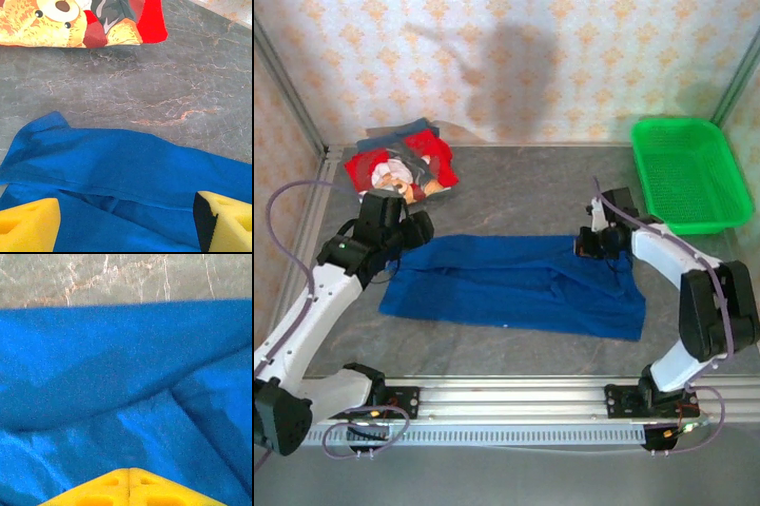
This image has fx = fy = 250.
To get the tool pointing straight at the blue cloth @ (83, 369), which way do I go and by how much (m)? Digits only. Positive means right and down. -0.031, -0.010
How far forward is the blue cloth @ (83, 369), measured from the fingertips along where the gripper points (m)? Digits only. 0.083
